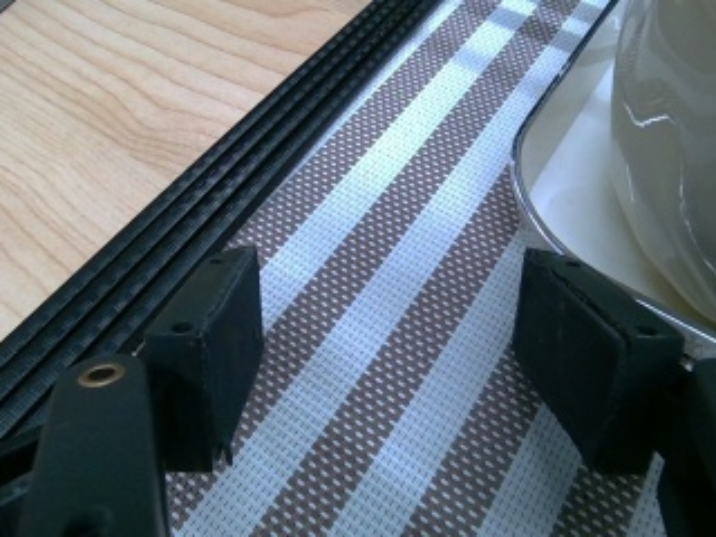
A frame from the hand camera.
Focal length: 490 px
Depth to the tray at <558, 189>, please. The camera is 4.9 inches from the tray at <558, 189>.
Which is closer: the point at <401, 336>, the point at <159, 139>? The closer one is the point at <401, 336>.
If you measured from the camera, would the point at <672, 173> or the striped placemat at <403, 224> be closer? the point at <672, 173>
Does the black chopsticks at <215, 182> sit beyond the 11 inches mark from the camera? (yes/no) No.
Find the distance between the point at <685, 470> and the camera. That's 2.4 inches.
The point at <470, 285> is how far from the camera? Its depth is about 4.5 inches.
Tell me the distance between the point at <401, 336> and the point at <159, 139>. Estimated: 3.5 inches.
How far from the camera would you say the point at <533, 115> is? Looks like 4.5 inches.
